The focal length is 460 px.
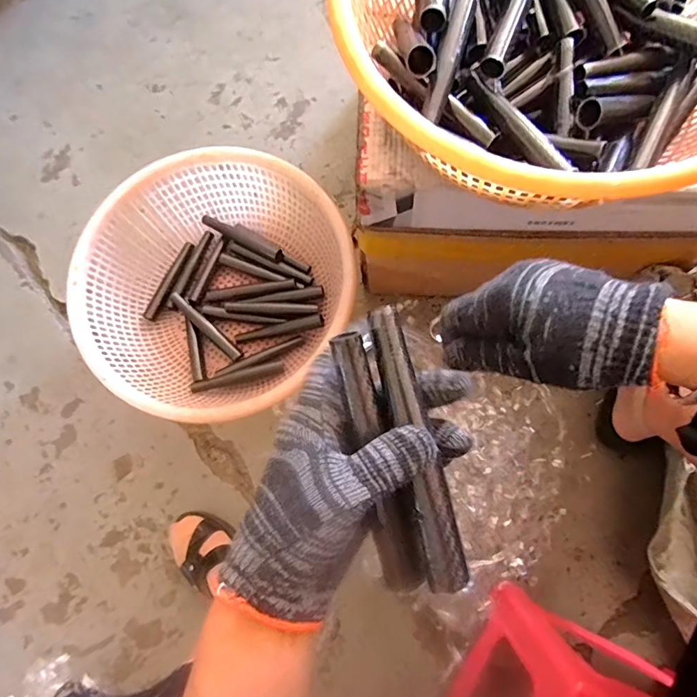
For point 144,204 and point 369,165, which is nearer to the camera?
point 369,165

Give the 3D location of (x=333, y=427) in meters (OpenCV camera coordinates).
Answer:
(-0.008, 0.042, 0.240)

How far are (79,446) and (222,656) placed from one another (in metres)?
0.654

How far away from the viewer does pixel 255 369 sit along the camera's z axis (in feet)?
2.441

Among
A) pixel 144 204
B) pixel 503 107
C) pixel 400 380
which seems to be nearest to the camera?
pixel 400 380

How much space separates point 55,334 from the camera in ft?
2.612

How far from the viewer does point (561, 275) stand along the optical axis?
0.857 ft

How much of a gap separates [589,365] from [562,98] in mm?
326

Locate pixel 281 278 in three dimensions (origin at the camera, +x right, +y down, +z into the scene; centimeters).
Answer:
(-11.1, -11.6, 78.2)

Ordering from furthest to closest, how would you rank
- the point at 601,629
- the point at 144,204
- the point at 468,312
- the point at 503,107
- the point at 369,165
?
the point at 144,204 → the point at 601,629 → the point at 369,165 → the point at 503,107 → the point at 468,312

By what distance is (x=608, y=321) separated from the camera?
233 millimetres

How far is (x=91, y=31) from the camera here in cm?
93.0

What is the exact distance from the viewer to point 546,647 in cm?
47.1

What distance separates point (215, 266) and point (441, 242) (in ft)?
1.302

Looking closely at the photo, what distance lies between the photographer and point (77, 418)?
0.760 m

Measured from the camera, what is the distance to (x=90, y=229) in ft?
2.322

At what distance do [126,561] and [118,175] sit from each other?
66.0 cm

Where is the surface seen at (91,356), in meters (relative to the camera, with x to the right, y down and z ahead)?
(-0.356, 0.013, 0.654)

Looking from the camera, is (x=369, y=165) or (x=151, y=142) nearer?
(x=369, y=165)

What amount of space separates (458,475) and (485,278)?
0.938 feet

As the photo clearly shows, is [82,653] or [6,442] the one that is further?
[6,442]

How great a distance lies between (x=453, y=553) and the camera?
0.228 metres

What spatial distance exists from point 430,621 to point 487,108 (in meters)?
0.649
